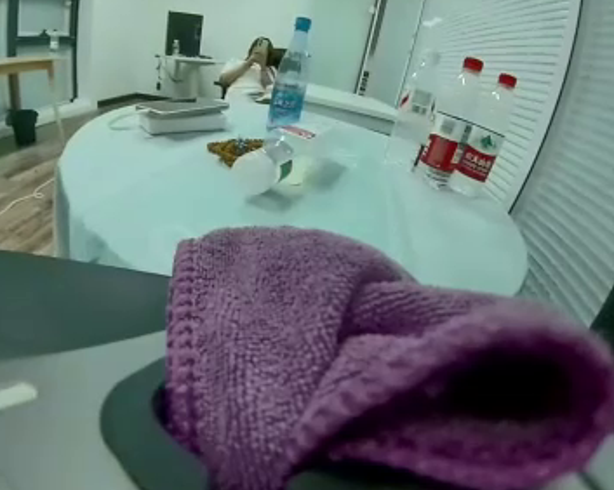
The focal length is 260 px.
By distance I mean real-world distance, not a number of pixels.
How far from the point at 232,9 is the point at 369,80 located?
2.173 metres

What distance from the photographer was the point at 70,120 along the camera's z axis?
6.752 feet

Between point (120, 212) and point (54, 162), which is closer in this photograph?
point (120, 212)

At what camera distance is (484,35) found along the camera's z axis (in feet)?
1.949

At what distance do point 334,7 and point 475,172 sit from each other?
339.4 cm

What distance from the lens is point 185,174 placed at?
0.903 feet

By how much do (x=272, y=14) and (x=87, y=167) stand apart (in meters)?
3.571

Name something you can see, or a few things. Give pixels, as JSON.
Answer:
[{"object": "cloth", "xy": [371, 358]}]

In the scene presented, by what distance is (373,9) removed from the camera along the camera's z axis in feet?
7.863

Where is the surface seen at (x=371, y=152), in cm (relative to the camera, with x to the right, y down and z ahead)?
(14.3, -19.8, 54.1)

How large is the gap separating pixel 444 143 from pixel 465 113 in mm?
61

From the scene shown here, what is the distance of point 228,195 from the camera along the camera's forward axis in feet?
0.866

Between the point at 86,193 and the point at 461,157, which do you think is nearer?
the point at 86,193

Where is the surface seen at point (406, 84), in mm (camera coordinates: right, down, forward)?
(574, -859, 1238)

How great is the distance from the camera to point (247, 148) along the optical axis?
352 millimetres

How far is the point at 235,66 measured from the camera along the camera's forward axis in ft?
5.936

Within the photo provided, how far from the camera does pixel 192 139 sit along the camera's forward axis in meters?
0.362

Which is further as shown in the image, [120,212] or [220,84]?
[220,84]
